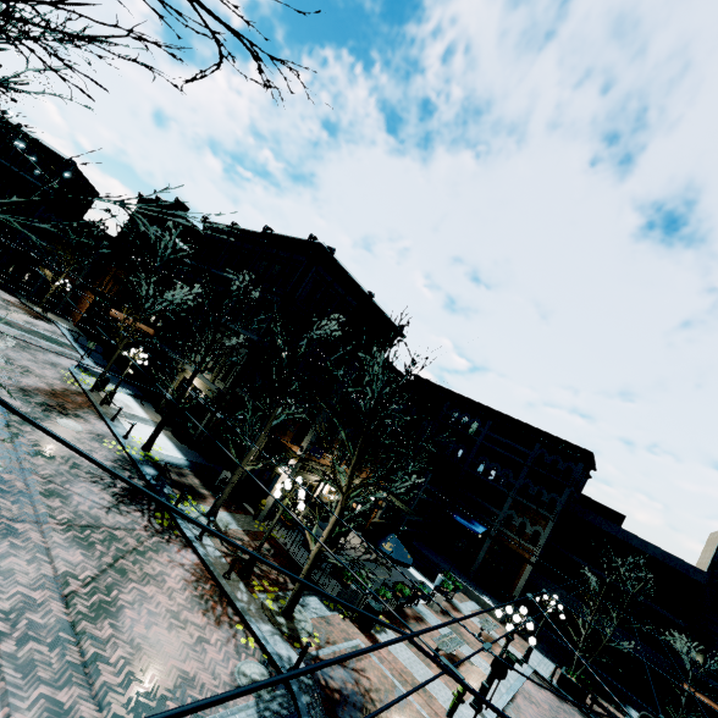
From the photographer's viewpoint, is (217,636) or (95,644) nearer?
(95,644)

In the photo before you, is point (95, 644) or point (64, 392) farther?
point (64, 392)

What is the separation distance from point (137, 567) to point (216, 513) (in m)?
4.92

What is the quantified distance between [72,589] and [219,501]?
22.4 feet

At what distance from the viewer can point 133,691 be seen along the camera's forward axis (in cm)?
738

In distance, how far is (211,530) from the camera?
219cm

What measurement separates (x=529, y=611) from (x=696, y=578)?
10330 millimetres

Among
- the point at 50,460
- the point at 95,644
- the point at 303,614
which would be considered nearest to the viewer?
the point at 95,644

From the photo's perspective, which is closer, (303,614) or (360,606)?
(303,614)

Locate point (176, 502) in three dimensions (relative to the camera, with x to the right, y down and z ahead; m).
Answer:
(-6.92, 5.51, 14.86)

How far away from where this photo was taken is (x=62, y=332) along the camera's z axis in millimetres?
33473

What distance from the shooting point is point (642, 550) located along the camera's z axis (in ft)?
81.5

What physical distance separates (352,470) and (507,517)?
68.7 ft

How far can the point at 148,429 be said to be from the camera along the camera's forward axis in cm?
2185

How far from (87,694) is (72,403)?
16.4 m

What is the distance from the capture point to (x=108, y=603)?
9.05 m

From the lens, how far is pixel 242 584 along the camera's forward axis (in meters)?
12.5

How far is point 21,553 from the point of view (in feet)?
29.8

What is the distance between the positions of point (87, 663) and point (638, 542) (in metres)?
30.2

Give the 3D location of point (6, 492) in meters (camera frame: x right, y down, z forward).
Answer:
(-9.65, 3.71, 10.82)

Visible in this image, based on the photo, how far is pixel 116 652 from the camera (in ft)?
26.2

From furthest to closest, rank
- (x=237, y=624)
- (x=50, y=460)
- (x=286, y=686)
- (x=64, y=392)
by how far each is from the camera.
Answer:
(x=64, y=392)
(x=50, y=460)
(x=237, y=624)
(x=286, y=686)

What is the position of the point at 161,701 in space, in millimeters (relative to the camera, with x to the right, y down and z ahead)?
(-3820, 6677, 7495)
